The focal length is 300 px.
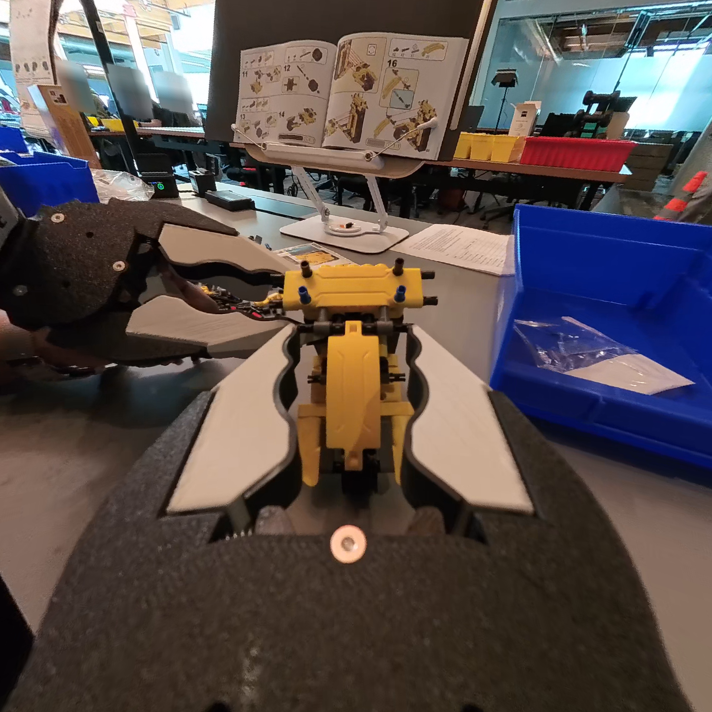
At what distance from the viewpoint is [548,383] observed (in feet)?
0.640

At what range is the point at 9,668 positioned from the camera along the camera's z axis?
12.5 cm

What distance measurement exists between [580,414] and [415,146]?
1.240 ft

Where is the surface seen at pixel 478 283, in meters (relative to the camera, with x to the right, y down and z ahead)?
(0.178, -0.106, 0.435)

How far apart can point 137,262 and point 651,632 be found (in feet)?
0.747

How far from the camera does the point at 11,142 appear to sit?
1.503 meters

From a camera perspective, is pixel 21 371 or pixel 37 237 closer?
pixel 37 237

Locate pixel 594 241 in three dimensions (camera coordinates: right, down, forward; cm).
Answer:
(29.5, -14.1, 37.0)

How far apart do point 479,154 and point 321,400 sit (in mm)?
1780

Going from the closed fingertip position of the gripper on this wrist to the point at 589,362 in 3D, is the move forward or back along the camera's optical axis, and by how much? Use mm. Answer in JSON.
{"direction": "forward", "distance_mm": 125}

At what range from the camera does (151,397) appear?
24.0 centimetres

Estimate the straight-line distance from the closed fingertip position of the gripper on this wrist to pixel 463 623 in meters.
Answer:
0.123

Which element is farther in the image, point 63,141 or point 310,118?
point 63,141

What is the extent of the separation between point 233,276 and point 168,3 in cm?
732.8

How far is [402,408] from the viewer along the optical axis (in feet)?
0.562

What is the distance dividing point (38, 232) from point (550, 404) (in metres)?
0.317

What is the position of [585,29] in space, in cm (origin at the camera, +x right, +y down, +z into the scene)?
(363.9, -518.1, 474.0)

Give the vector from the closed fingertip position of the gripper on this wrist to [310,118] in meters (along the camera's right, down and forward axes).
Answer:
(-0.068, -0.336, 0.288)

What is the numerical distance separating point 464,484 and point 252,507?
1.83 inches

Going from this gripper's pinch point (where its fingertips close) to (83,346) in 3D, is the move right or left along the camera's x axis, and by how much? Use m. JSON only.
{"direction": "left", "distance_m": 0.135}

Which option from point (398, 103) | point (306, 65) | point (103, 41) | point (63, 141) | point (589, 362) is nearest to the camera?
point (589, 362)

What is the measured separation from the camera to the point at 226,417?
83mm

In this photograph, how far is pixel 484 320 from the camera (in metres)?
0.351

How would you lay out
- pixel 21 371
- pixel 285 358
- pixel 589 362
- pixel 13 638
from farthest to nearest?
pixel 589 362 > pixel 21 371 > pixel 13 638 > pixel 285 358

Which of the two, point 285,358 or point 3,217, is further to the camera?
point 3,217

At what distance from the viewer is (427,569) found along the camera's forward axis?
4.9cm

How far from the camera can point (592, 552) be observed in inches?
2.17
